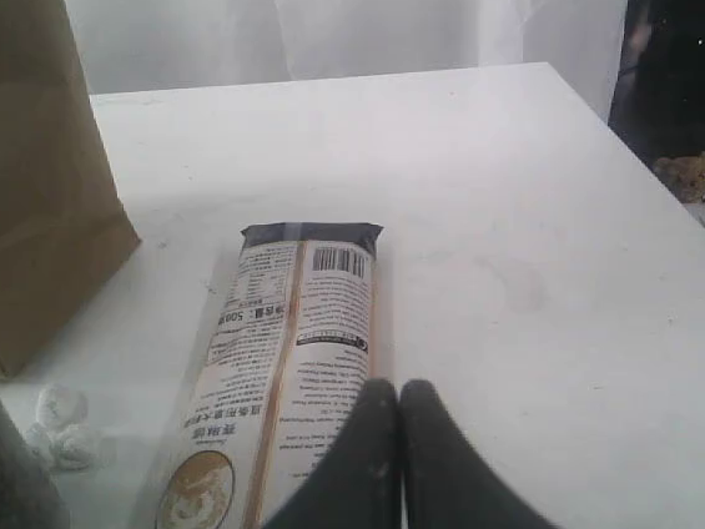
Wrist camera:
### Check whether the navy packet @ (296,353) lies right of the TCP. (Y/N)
N.

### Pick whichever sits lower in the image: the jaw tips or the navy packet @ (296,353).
The jaw tips.

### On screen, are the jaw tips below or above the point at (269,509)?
Above.

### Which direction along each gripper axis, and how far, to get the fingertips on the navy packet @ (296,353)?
Left: 47 mm, down: 70 mm, forward: 170 mm.

